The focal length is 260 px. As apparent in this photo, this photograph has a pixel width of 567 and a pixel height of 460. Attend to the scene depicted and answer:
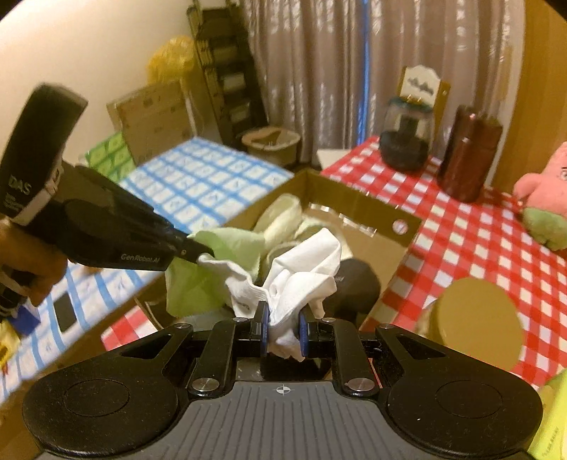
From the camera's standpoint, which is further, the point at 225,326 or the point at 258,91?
the point at 258,91

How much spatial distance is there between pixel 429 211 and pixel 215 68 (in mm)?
1894

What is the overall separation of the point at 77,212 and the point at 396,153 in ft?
1.88

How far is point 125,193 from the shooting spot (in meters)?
0.20

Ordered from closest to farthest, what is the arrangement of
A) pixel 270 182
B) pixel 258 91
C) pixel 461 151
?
pixel 461 151 → pixel 270 182 → pixel 258 91

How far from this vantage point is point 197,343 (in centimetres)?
8.2

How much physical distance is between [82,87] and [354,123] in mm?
1776

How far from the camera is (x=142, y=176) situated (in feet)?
3.89

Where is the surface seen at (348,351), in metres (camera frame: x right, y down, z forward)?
(0.019, 0.031, 0.072)

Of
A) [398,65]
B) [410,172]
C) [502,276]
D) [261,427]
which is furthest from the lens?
[398,65]

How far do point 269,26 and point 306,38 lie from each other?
37.0cm

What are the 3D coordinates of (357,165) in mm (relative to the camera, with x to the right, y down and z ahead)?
(168, -176, 557)

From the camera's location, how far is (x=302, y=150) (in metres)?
1.95

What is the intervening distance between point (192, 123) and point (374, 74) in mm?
1256

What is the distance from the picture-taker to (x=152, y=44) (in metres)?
1.25

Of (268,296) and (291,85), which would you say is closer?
(268,296)

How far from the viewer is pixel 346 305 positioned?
0.24m

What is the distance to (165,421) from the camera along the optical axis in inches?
1.61

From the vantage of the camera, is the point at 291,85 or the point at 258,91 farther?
the point at 258,91

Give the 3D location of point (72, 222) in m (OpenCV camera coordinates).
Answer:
(-0.111, -0.012, 0.108)

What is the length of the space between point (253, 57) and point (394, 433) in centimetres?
233.1

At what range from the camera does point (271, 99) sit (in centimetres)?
193.4

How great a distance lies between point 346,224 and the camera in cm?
41.9
